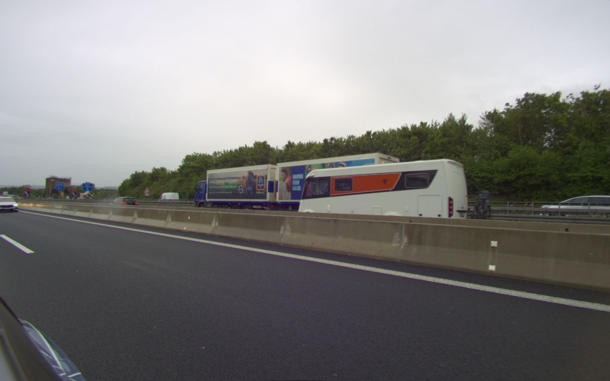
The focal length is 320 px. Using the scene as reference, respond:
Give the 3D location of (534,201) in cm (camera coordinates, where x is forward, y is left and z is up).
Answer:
(914, -677, -33)

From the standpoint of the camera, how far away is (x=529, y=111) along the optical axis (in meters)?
36.9

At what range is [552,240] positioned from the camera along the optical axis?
5.14 m

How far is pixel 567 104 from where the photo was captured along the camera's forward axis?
117ft

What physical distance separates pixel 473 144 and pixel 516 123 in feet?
17.9

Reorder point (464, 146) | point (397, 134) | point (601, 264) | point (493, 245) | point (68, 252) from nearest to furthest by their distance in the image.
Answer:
point (601, 264) → point (493, 245) → point (68, 252) → point (464, 146) → point (397, 134)

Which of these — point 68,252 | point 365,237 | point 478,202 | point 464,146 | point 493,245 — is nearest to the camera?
point 493,245

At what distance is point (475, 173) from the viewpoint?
1009 cm

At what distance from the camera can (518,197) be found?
9.27 m

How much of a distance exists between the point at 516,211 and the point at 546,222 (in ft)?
7.31

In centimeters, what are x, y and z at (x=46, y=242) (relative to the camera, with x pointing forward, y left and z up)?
(1044, 837, -170)

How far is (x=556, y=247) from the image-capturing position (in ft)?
16.8

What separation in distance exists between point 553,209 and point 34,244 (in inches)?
640

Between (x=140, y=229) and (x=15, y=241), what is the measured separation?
4.27 metres

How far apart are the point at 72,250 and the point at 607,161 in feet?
149

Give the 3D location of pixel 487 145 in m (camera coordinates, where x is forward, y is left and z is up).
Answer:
(38.50, -22.78, 5.15)

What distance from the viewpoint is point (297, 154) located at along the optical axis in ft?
224

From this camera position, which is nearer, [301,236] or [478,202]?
[301,236]

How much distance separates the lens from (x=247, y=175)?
2378 cm

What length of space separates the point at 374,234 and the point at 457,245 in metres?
1.74

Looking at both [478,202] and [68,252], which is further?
[478,202]

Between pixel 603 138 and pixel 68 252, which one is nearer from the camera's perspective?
pixel 68 252

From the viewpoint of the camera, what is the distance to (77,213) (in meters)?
22.4
